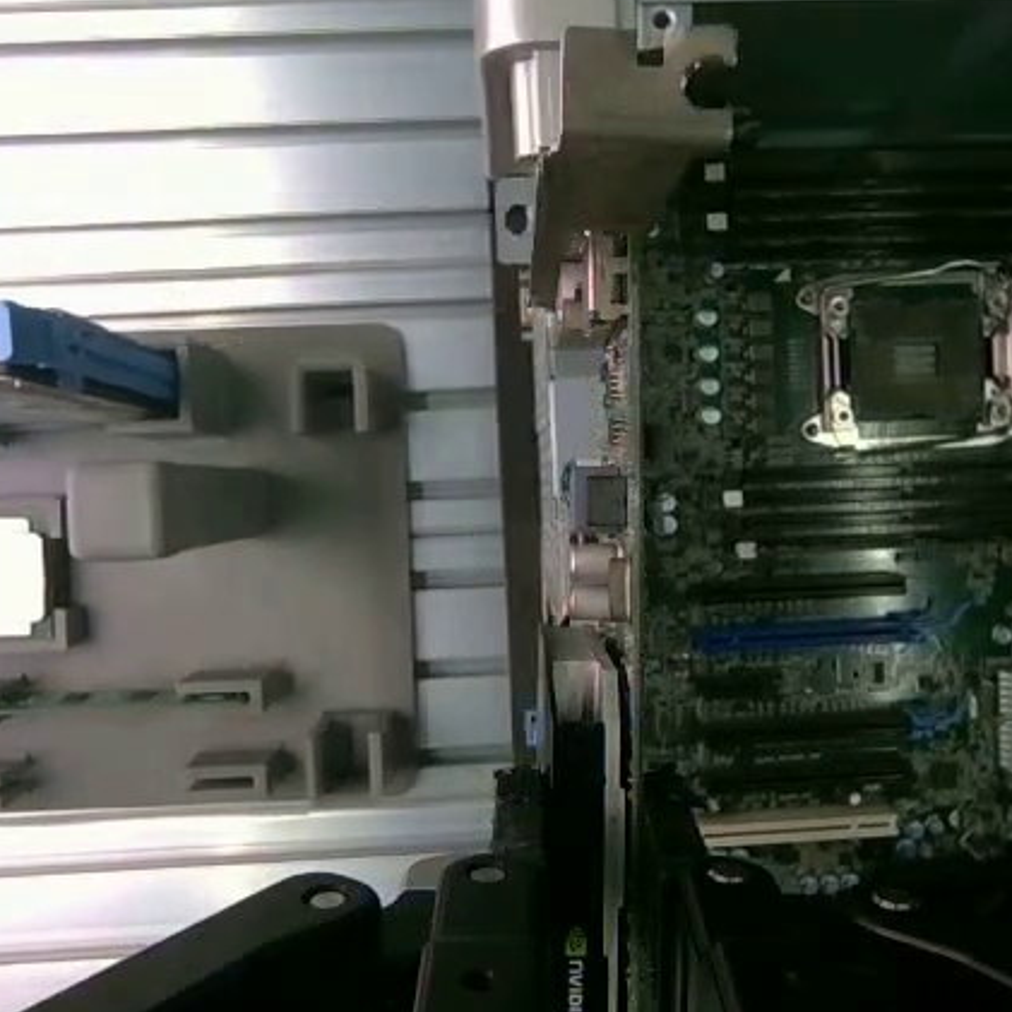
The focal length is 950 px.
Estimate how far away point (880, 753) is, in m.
0.412
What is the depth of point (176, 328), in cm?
41.7
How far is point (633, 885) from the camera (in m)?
0.136
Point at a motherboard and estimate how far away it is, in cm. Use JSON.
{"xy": [921, 405], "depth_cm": 40.7}
